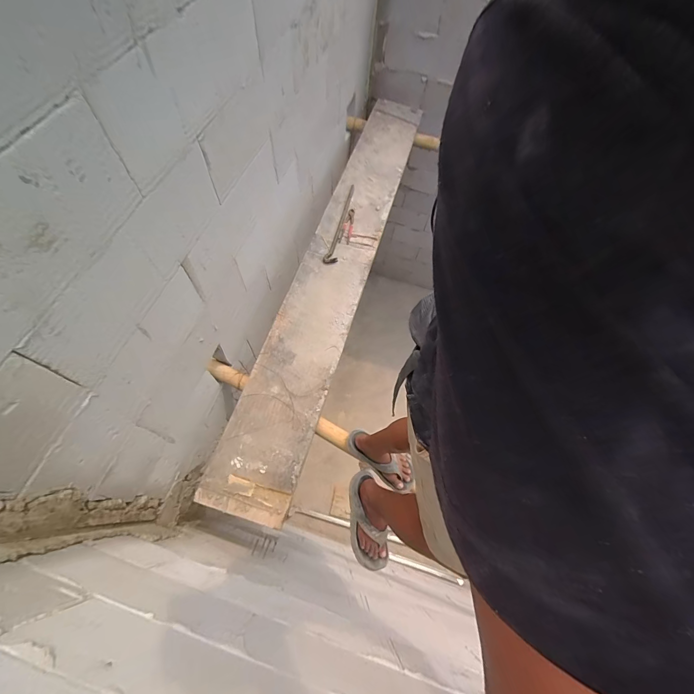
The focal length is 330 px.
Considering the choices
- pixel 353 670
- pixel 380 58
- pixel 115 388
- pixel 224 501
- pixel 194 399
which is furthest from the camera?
pixel 380 58

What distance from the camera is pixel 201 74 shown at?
2.537 feet

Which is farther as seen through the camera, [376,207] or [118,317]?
[376,207]

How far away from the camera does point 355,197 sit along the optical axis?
5.822 feet

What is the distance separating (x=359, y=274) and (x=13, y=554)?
1368mm

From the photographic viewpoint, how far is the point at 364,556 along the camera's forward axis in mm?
1011

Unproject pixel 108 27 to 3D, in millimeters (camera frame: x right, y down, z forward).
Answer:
(-392, -526, 535)

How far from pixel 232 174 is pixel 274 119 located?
33.7cm

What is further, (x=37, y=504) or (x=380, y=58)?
(x=380, y=58)

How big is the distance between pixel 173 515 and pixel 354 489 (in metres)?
0.76

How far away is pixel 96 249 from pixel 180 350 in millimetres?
461

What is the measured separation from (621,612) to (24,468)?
0.89 metres

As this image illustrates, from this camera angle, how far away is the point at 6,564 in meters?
0.56

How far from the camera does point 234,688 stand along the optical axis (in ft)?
1.47

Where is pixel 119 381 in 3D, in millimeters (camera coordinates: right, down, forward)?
(-559, 85, 800)

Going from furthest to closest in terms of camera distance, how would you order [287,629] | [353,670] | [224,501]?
[224,501], [287,629], [353,670]

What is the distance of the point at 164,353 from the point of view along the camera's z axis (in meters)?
0.97

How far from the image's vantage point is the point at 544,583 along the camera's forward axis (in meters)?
0.09

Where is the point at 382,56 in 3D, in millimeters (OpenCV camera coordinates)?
(229, -1856, 2080)

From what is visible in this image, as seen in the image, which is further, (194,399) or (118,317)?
(194,399)

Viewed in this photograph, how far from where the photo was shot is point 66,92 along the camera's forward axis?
20.00 inches

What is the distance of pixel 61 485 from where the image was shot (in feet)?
2.36

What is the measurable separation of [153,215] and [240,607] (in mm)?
920
